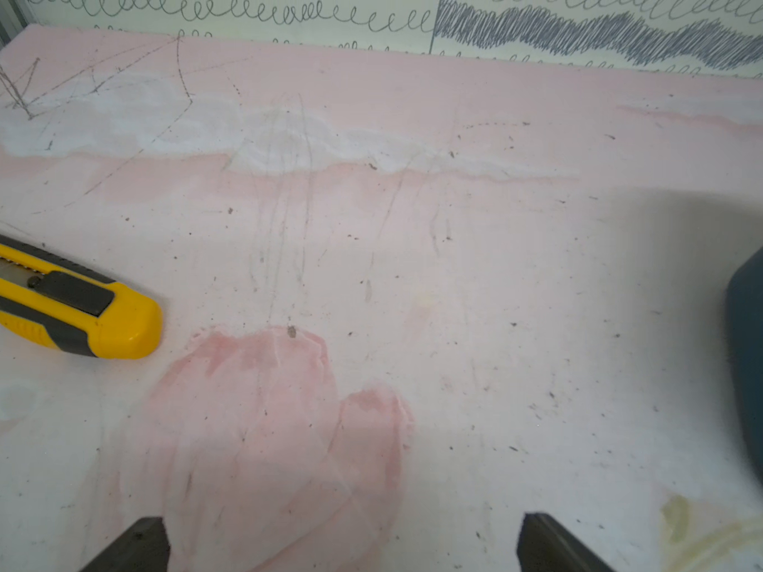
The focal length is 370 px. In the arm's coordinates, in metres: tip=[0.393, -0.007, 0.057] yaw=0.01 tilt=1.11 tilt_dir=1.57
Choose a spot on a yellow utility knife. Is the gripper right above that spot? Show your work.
Yellow utility knife: pixel (55, 302)
Where the gripper would land: (342, 560)
Offset right in the image: about -0.119 m
Offset up in the image: about 0.083 m
Image right, in the arm's axes = (cos(yaw), sin(yaw)) = (cos(0.01), sin(0.01)) = (1.000, 0.010)
Image up, in the arm's axes = (-sin(yaw), cos(yaw)) = (-0.010, 1.000)
Move = offset right * image right + offset up * image up = -0.119 * (1.000, 0.010) + 0.083 * (-0.010, 1.000) = (-0.120, 0.082) m
Target = tip + move = (0.393, -0.007) + (-0.120, 0.082) = (0.273, 0.075) m
Distance to move = sqrt((-0.120)^2 + 0.082^2) = 0.145 m
Lined up (within 0.02 m)? 0.145 >= 0.02, so no
